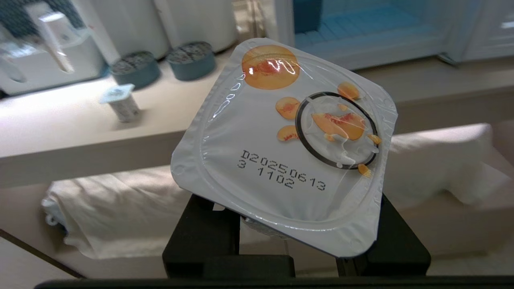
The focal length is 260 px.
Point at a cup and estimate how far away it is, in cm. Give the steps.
Location: (121, 104)
Edge pixels: (115, 86), (123, 122)
Span in the image = sqrt((123 - 115)^2 + (122 - 86)^2) = 37 px
Physical span: about 7.8 cm
Depth = focal length * physical span / span in the image = 260 * 7.8 / 37 = 54.8 cm
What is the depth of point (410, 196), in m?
0.87
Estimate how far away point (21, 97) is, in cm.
75.2
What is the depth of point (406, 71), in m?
0.56
